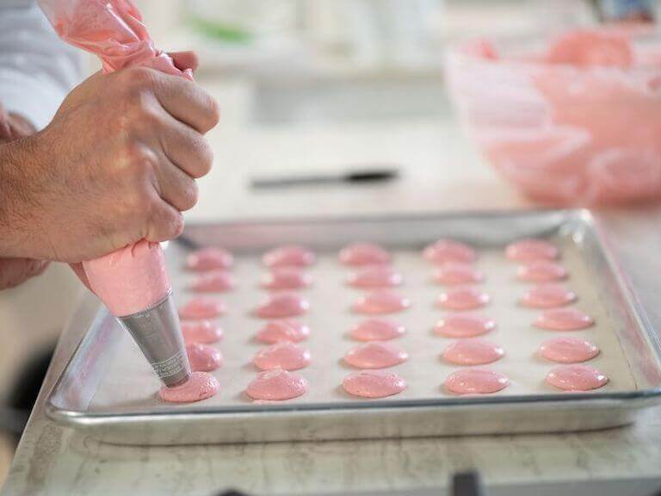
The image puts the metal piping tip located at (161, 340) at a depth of 846 mm.
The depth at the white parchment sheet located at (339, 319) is 1009 mm.
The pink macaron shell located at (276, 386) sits 874 mm from the camera.
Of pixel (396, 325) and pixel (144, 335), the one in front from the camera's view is pixel (144, 335).
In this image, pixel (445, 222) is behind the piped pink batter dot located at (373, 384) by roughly 266 mm.
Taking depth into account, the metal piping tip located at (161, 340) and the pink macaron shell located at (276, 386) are 75 mm apart.
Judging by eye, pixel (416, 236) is 1146 mm from the camera.
